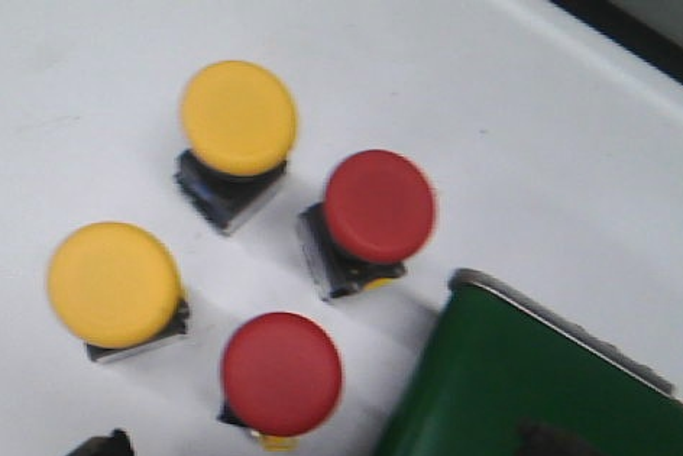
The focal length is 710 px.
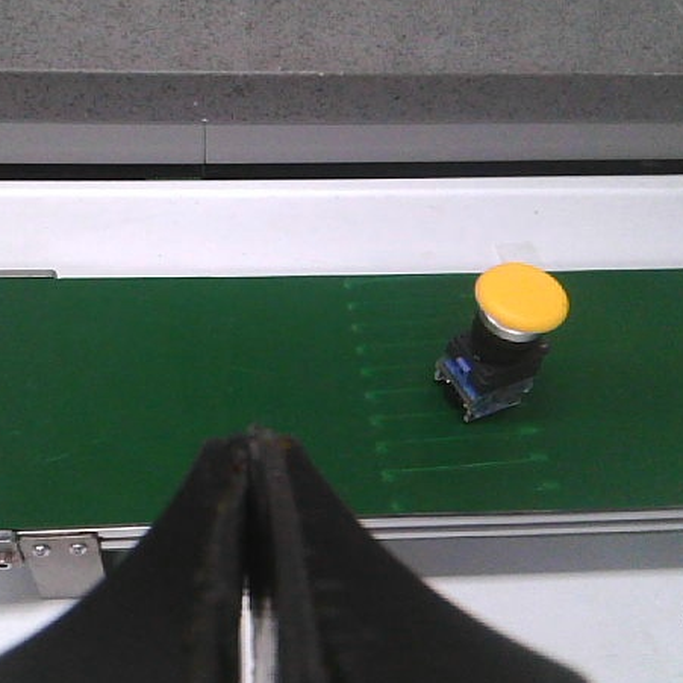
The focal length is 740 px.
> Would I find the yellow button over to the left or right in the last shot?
Right
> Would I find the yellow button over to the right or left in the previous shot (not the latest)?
Left
